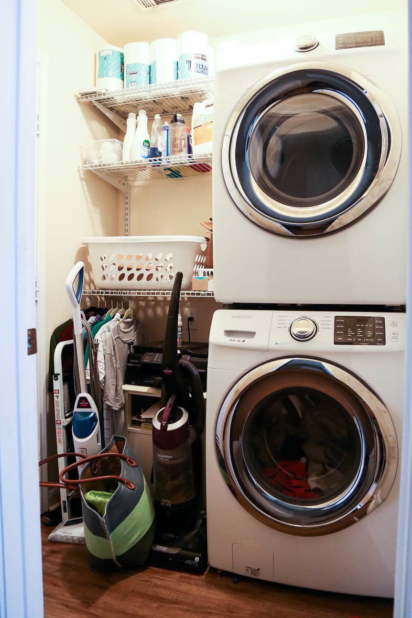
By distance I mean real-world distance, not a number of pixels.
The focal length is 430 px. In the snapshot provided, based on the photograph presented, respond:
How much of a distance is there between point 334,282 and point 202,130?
3.73 feet

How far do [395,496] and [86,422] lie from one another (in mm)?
1192

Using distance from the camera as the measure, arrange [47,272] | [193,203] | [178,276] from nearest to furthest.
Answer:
[178,276] < [47,272] < [193,203]

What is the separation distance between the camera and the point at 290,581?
148 centimetres

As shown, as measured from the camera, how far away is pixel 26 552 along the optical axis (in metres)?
0.81

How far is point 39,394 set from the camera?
2.10m

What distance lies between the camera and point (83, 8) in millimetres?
2312

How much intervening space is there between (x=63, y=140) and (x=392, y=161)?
167 cm

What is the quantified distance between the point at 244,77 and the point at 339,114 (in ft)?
1.18

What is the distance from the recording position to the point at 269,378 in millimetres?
1451

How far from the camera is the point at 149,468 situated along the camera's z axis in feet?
6.82

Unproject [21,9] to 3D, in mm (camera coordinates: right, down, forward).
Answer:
(-330, -535, 769)

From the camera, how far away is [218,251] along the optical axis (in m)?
1.62

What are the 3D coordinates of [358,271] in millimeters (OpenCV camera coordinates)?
(511, -125, 1450)

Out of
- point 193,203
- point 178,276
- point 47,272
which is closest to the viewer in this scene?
point 178,276

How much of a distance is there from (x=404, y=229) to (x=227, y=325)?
67cm

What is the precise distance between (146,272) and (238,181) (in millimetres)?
797

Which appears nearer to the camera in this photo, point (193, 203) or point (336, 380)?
point (336, 380)

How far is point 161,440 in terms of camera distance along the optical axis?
1.66 meters

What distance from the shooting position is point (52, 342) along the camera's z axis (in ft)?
7.09

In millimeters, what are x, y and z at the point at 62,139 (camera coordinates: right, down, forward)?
(-751, -887, 2266)

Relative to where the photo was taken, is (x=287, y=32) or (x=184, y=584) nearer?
(x=184, y=584)

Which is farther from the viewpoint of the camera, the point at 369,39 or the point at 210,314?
the point at 210,314
